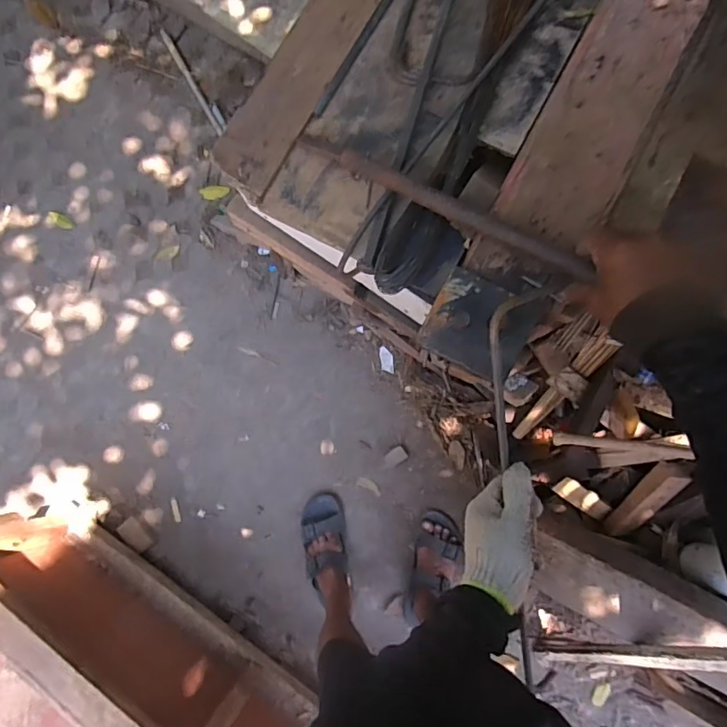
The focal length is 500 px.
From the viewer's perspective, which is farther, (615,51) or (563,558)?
(563,558)

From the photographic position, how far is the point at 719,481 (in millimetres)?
358

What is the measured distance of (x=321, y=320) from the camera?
1.335 meters

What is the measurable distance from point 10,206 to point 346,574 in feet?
4.485

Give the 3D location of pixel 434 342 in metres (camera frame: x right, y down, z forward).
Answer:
(0.072, -0.021, 0.512)

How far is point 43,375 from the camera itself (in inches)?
55.08

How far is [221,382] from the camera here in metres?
1.347

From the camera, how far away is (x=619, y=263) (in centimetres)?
41.7

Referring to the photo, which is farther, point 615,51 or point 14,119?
point 14,119

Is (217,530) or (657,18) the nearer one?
(657,18)

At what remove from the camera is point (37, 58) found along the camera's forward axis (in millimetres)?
1494

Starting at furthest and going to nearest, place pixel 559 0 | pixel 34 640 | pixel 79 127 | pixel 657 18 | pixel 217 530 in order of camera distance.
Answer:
pixel 79 127
pixel 217 530
pixel 34 640
pixel 559 0
pixel 657 18

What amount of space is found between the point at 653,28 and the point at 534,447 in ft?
2.490

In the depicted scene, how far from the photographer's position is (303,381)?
1332 mm

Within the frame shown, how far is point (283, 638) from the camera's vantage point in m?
1.254

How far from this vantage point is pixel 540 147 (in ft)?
1.781

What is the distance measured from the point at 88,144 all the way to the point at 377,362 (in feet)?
3.397

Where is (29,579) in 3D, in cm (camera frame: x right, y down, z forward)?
(-67.1, 43.7, 101.7)

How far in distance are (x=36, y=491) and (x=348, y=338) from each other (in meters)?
0.931

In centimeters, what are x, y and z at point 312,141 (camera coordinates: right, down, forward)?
(-6.0, -26.1, 60.0)

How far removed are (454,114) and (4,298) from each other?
1.399 m

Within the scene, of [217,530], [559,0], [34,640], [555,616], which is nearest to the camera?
[559,0]

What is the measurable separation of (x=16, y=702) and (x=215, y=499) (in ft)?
2.085
